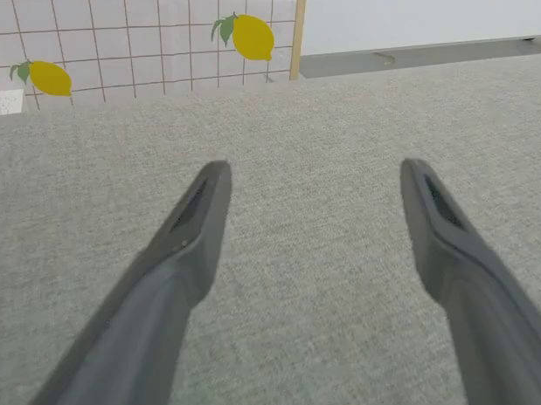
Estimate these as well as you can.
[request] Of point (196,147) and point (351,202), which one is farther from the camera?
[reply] point (196,147)
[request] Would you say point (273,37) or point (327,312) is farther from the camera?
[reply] point (273,37)
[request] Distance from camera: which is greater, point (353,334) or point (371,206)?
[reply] point (371,206)
